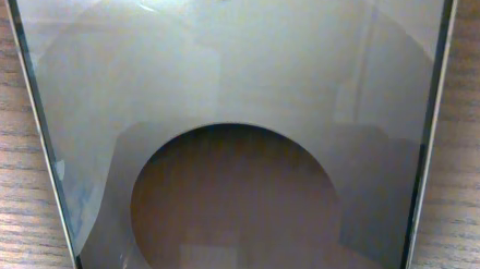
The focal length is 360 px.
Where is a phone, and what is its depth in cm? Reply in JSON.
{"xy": [235, 96], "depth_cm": 6.7}
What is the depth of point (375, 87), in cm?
6.7
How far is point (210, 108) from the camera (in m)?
0.068
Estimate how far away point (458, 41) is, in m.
0.070
